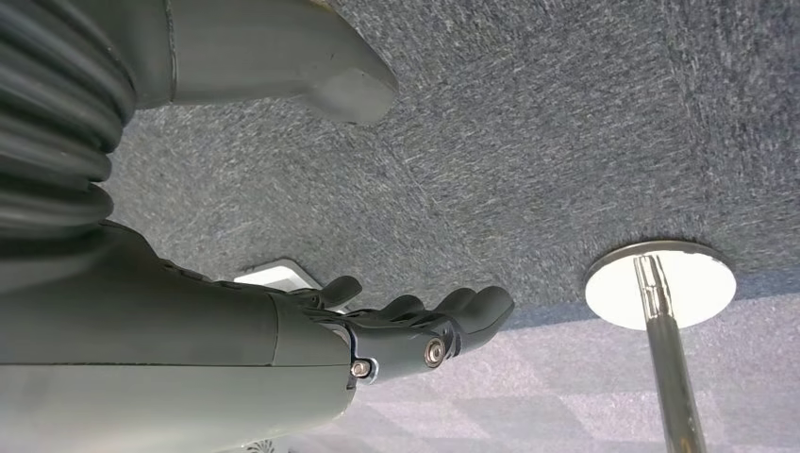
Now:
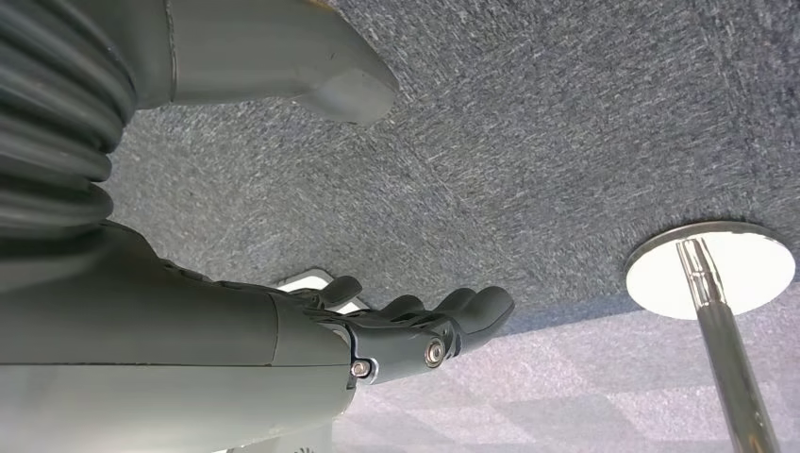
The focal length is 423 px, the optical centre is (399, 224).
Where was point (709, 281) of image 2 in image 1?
[660, 296]
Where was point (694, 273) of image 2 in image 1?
[647, 287]
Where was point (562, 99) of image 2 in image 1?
[538, 114]
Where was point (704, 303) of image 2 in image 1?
[653, 315]
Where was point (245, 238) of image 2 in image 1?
[215, 223]
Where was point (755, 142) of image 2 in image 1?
[709, 171]
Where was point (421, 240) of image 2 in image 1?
[392, 238]
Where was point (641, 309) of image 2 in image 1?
[596, 317]
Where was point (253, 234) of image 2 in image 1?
[223, 220]
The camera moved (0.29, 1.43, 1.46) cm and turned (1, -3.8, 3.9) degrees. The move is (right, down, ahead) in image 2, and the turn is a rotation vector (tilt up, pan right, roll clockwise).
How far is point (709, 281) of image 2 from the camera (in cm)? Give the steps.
Same point in image 1: (660, 296)
Lens distortion: small
With the camera's turn undone = (660, 296) rotated by (-1, 3.8, -3.9) degrees = (706, 287)
Parallax in y = 287 - 281 = 6 px, too small to triangulate
Estimated depth ≈ 84.9 cm
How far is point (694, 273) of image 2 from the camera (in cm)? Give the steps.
Same point in image 1: (647, 287)
Lens distortion: small
With the camera's turn undone = (647, 287) rotated by (-1, 3.8, -3.9) degrees = (691, 279)
Parallax in y = 279 - 273 = 6 px, too small to triangulate
Estimated depth ≈ 86.8 cm
